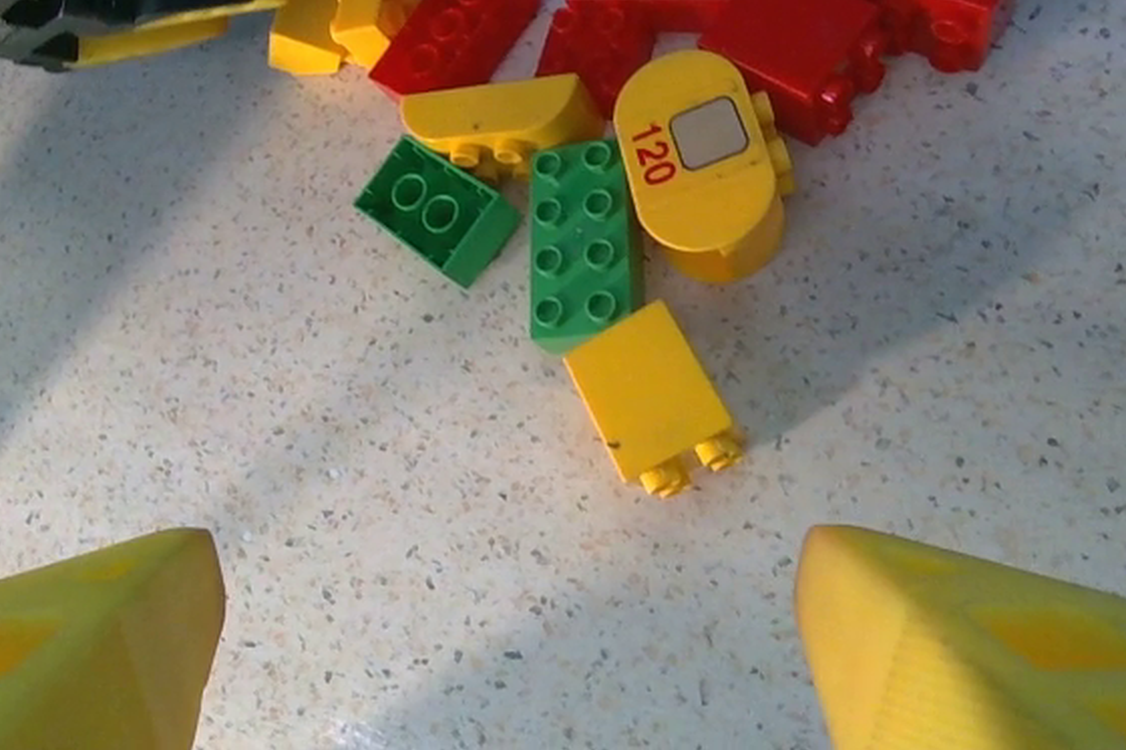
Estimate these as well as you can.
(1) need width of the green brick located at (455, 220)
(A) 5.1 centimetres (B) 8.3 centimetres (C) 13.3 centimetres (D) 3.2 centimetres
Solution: D
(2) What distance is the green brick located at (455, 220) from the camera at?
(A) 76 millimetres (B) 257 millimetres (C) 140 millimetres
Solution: B
